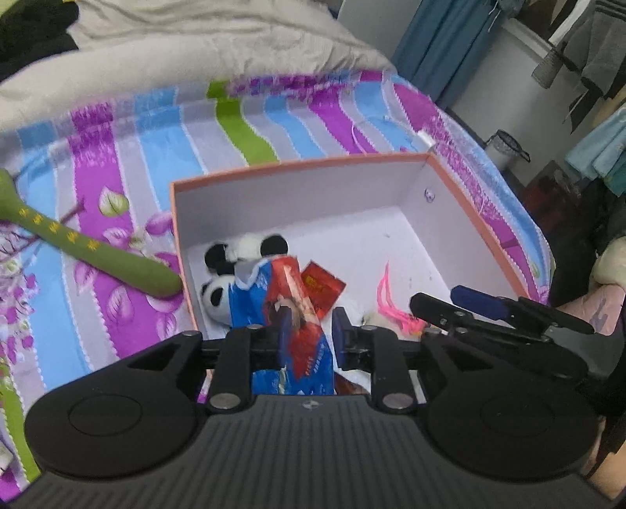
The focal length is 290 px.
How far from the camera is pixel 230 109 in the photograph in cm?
46.5

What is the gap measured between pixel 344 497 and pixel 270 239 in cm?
27.7

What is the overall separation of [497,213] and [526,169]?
168.2 centimetres

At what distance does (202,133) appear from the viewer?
1.417ft

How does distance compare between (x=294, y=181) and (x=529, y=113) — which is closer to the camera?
(x=294, y=181)

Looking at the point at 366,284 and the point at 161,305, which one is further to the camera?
the point at 366,284

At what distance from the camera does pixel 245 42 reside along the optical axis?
1.732 ft

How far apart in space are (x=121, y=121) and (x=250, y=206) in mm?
292

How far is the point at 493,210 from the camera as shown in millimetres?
527

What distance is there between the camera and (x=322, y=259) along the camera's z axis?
14.85 inches

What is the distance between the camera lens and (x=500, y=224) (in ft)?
1.649

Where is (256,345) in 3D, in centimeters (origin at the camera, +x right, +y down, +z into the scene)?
(-1.8, 3.2, 9.1)

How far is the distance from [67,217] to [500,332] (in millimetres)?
485

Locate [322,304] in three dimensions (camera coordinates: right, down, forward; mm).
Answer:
(11, 61, 304)

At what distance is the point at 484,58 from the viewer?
1523 millimetres

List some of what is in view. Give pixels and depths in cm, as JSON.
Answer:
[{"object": "red envelope", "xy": [323, 286], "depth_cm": 30.7}, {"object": "striped bedspread", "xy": [157, 149], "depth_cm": 39.0}, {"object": "green plush stick", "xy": [98, 251], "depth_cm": 27.7}, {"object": "panda plush", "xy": [219, 292], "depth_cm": 26.5}, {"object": "orange-rimmed box", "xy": [297, 166], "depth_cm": 30.2}]

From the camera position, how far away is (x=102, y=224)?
30.7cm

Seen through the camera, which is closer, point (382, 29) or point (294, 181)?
point (294, 181)
